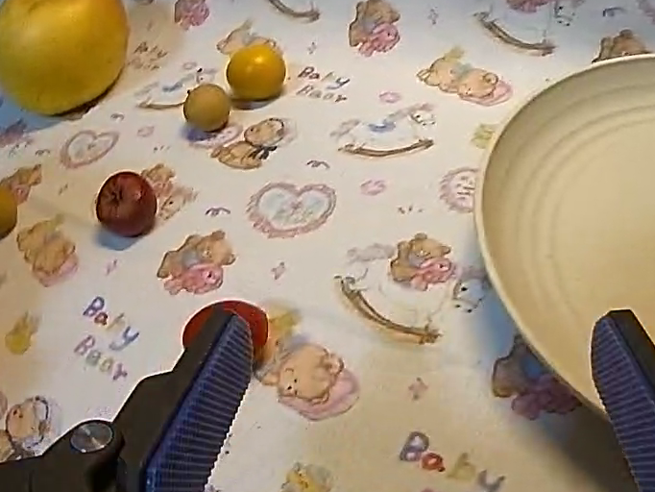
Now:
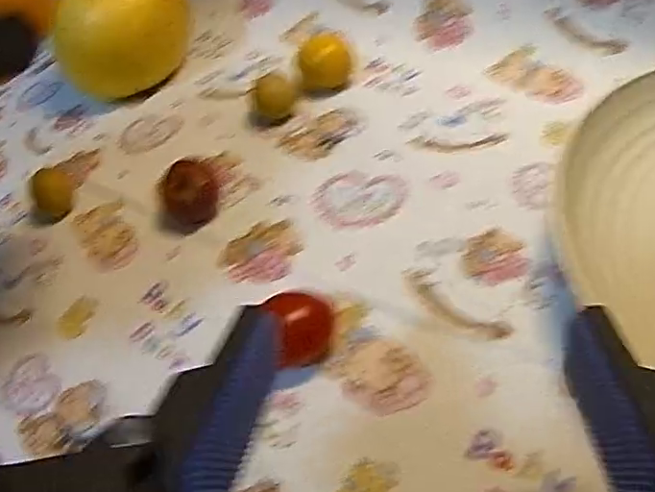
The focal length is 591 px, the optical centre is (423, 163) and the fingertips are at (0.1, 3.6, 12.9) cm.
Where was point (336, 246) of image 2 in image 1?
[269, 254]
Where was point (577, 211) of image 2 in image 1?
[505, 214]
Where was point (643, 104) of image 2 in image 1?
[574, 104]
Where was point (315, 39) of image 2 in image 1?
[248, 49]
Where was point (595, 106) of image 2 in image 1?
[523, 108]
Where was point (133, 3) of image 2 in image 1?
[71, 17]
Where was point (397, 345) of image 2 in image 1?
[328, 351]
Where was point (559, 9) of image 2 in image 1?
[487, 12]
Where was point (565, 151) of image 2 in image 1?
[492, 154]
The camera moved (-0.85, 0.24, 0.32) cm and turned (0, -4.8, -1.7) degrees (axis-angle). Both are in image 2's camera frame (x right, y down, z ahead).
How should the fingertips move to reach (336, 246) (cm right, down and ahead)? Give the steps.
Same point in image 1: (269, 254)
Lens distortion: too large to triangulate
Depth ≈ 21.3 cm
Right of the camera = (x − centre x) × depth ÷ focal length = (336 − 423) × 21.3 ÷ 591 = -3.1 cm
Down from the camera = (y − centre y) × depth ÷ focal length = (246 − 163) × 21.3 ÷ 591 = 3.0 cm
From the fingertips = (right, down, depth) − fingertips = (-3.1, 3.0, 21.3) − (0.1, 3.6, 12.9) = (-3.2, -0.6, 8.4) cm
Between the fingers? no
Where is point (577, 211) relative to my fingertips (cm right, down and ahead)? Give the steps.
Same point in image 1: (505, 214)
Lens distortion: too large to triangulate
Depth ≈ 19.3 cm
Right of the camera ≈ 5.2 cm
Down from the camera ≈ 1.6 cm
From the fingertips = (right, down, depth) − fingertips = (5.2, 1.6, 19.3) − (0.1, 3.6, 12.9) = (5.1, -2.0, 6.4) cm
Between the fingers? no
